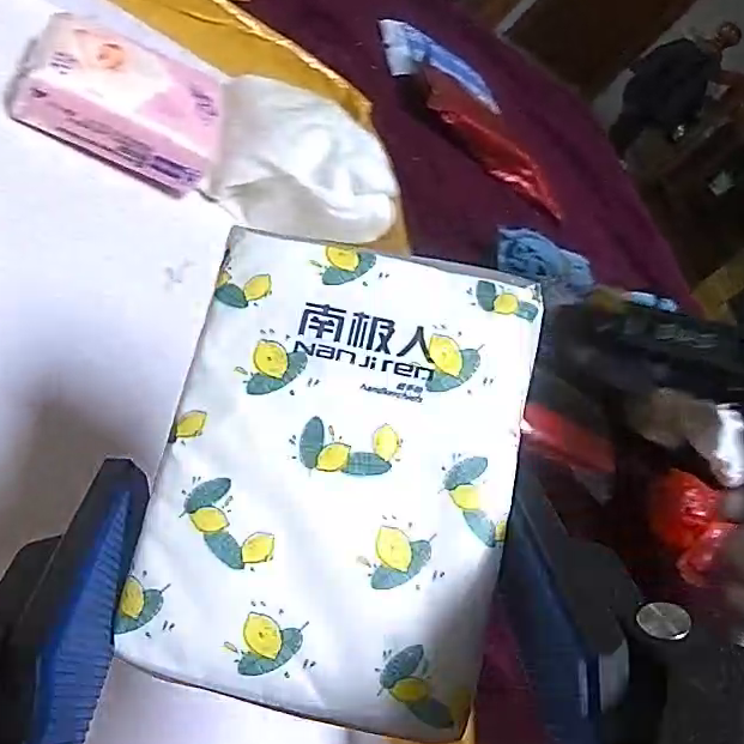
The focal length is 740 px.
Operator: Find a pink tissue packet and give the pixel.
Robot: <122, 98>
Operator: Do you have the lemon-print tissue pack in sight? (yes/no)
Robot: Yes
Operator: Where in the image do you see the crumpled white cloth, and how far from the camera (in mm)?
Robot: <314, 170>, 281 millimeters
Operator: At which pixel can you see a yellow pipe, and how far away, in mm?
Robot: I don't see any yellow pipe in this image.
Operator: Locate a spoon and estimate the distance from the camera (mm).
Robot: I can't tell, because I don't see any spoon.
